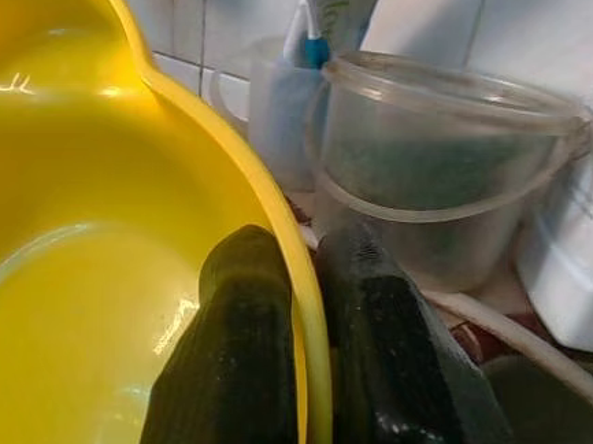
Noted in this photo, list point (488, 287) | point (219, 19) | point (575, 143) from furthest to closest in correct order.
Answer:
point (219, 19) > point (488, 287) > point (575, 143)

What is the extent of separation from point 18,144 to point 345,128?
0.512 feet

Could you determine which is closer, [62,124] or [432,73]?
[62,124]

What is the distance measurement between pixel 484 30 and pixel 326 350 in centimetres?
29.0

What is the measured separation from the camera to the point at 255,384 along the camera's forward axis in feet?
0.194

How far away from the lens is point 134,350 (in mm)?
132

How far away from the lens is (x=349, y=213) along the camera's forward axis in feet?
0.875

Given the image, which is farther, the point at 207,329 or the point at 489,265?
the point at 489,265

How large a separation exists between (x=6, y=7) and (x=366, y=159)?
17.1 centimetres

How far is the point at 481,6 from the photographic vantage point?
0.309 meters

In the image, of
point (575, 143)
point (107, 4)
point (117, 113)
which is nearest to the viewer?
point (107, 4)

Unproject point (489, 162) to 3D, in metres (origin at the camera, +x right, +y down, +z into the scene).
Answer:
(0.082, -0.025, 0.241)

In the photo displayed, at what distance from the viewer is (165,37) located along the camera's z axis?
1.398 feet

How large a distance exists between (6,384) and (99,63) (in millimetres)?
85

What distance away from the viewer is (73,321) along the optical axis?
13.8 centimetres

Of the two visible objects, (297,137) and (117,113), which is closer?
(117,113)

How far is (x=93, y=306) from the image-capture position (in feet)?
0.453

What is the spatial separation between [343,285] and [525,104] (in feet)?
0.760

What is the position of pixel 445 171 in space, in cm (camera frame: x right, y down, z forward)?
(6.4, -2.2, 24.4)

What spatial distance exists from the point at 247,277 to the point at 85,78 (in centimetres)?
8.0

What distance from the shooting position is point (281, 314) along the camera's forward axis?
0.220 feet

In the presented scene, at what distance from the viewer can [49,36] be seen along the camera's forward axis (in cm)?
12.2

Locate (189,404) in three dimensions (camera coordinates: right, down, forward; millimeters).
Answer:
(-12, 20, 59)
